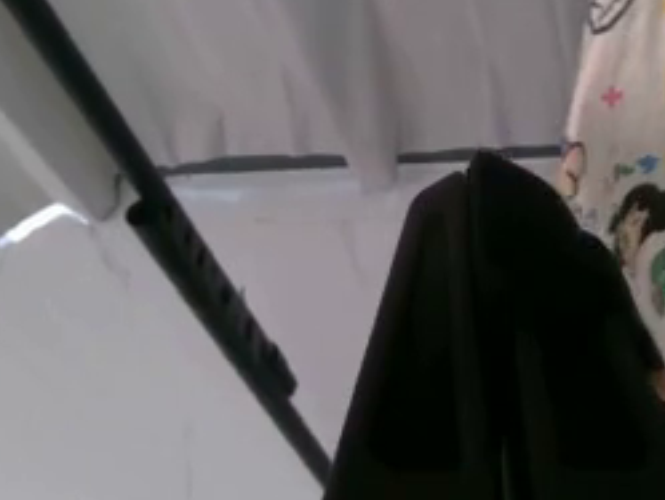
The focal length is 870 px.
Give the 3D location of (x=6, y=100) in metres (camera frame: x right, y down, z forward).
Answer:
(-0.528, -0.245, 1.446)

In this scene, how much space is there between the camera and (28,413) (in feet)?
4.74

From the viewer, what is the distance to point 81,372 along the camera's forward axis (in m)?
1.46

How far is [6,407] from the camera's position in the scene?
1.46 metres

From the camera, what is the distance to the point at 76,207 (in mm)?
1637

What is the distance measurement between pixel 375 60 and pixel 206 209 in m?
0.45

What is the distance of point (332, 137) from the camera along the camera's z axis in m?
1.53

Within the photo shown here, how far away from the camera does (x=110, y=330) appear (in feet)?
4.91

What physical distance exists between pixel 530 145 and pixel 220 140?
56.8 cm

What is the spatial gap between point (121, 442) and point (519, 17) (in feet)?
2.92

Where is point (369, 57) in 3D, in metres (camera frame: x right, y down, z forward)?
(0.063, -0.307, 1.374)

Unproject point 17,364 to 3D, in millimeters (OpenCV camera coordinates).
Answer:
(-526, 193, 1504)

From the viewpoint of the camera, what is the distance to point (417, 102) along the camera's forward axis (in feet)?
4.79

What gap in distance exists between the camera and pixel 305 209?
1554 mm

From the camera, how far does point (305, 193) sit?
1574 millimetres
